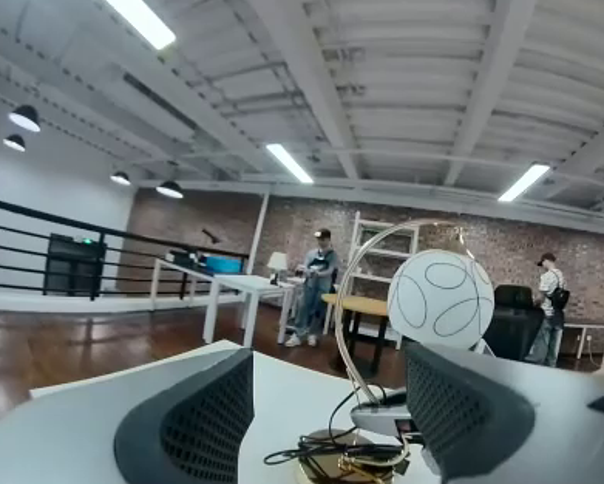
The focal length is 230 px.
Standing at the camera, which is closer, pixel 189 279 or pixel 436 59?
pixel 436 59

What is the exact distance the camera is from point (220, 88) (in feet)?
8.647

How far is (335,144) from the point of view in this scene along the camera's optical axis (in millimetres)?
2910

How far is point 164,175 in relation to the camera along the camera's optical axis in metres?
5.786

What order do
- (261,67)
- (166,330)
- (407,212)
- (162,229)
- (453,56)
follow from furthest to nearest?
1. (162,229)
2. (407,212)
3. (166,330)
4. (261,67)
5. (453,56)

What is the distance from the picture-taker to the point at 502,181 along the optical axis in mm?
3014

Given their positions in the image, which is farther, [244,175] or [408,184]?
[244,175]

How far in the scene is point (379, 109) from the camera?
2.453 metres

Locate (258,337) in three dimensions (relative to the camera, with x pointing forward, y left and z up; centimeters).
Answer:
(298.6, 58.5, -126.4)

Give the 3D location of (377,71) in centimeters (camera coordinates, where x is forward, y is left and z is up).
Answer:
(189.4, -71.2, 169.1)

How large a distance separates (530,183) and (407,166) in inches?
79.66

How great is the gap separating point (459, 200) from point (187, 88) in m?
4.708

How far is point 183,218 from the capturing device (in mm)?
6045

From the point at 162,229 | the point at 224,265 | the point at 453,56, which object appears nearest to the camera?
the point at 453,56

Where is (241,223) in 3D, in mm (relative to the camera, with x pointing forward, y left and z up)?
(5325, 1388, 419)

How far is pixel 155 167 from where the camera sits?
5.483 metres

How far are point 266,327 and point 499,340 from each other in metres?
2.986

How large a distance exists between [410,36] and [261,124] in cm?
250.6

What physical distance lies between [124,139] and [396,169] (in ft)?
18.724

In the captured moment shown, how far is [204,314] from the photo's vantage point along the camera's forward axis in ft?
11.448

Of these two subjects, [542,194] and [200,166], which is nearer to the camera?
[542,194]

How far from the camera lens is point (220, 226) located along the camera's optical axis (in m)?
5.536

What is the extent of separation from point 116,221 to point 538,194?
8951mm
